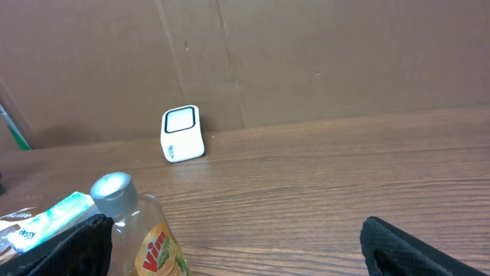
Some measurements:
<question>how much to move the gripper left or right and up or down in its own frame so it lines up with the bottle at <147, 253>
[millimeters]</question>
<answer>81mm left and 104mm down</answer>
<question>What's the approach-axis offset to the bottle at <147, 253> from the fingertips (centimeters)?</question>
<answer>approximately 7.6cm</answer>
